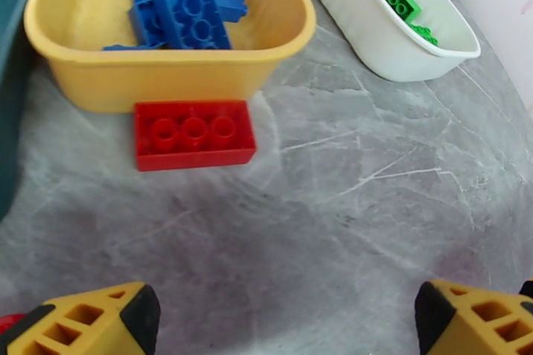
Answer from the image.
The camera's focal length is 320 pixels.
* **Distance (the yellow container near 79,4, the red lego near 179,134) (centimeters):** 14.6
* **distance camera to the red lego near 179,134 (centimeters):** 15.6
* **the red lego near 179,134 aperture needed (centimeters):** 3.5
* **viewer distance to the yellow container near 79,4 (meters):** 0.174
